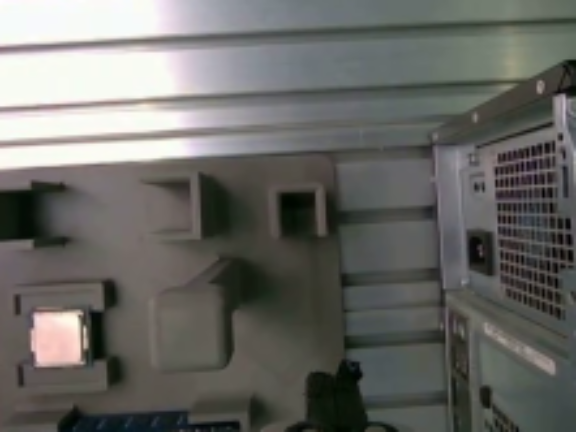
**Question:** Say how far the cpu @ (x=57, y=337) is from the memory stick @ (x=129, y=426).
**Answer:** about 68mm

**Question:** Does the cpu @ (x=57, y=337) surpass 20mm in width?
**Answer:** yep

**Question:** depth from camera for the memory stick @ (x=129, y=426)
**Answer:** about 311mm

